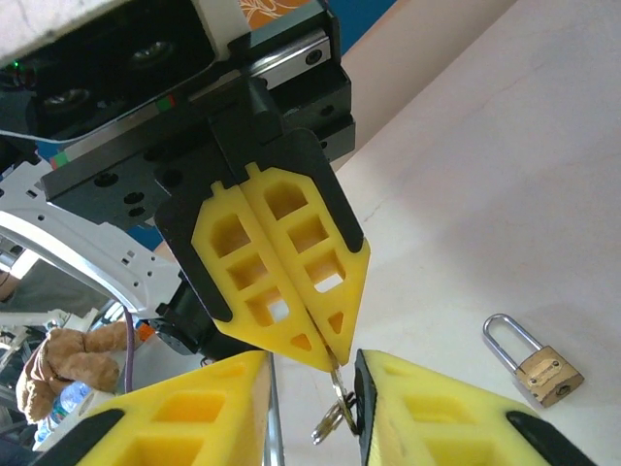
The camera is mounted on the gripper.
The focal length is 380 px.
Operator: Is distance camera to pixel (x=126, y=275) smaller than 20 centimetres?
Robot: No.
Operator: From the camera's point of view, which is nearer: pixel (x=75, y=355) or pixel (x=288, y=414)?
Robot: Pixel (x=288, y=414).
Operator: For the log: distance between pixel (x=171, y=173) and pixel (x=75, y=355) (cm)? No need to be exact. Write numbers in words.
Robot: Eighty-one centimetres.
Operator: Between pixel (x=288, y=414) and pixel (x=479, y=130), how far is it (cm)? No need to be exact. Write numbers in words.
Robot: Thirty-nine centimetres.
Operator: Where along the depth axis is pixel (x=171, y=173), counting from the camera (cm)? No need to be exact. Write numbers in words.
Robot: Eleven centimetres.
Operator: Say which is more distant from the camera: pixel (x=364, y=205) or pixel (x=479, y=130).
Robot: Pixel (x=364, y=205).
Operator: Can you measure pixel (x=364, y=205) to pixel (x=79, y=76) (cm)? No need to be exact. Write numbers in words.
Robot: Forty-nine centimetres.
